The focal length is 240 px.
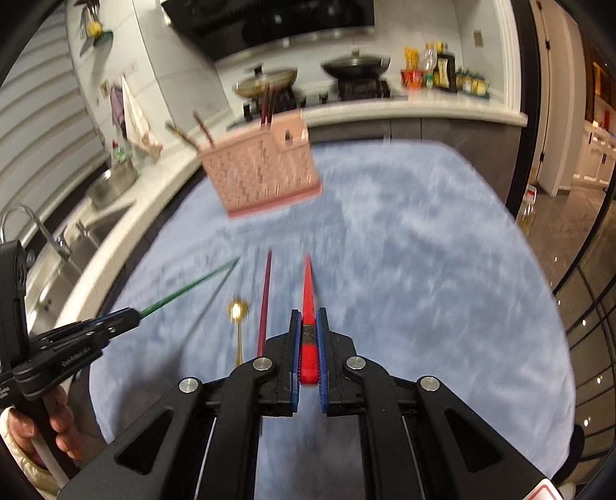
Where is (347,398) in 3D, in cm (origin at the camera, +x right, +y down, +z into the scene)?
(1.1, 4.2, 6.2)

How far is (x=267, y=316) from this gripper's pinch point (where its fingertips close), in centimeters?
14.7

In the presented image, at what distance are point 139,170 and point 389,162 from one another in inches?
43.85

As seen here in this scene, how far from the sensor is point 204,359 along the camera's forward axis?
0.241 metres

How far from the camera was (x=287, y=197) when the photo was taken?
411 millimetres

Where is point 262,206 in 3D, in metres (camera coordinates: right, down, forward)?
(-0.084, -0.093, 0.418)

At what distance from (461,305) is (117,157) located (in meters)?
1.322

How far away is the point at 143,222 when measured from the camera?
49.0 cm

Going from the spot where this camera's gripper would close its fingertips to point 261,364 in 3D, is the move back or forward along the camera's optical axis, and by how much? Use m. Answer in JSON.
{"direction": "back", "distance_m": 0.055}

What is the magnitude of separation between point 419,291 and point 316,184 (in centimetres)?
26.0

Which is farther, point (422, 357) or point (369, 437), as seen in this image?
point (422, 357)

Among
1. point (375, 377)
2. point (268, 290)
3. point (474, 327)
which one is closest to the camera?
point (375, 377)

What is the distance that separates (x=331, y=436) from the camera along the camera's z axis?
0.162 meters

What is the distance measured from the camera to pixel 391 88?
2.975 ft

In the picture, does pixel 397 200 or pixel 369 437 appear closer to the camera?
pixel 369 437

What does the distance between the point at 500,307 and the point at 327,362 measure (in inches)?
9.00

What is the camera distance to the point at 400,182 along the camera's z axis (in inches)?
14.80

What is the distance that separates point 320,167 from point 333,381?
18.98 inches

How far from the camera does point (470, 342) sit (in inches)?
7.08

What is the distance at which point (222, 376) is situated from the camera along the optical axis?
224mm

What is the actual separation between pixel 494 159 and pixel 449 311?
38.23 inches

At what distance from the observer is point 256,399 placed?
6.2 cm

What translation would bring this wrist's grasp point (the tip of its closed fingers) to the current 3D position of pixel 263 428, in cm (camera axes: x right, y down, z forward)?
(-4.3, 12.1, 4.8)

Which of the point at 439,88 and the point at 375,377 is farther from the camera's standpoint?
the point at 439,88

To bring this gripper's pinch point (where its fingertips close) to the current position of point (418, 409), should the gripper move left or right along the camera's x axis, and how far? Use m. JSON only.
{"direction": "right", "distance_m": 0.031}

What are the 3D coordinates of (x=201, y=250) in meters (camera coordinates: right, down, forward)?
(-0.187, -0.013, 0.384)

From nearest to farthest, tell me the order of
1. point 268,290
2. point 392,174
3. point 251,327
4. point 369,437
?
point 369,437
point 251,327
point 268,290
point 392,174
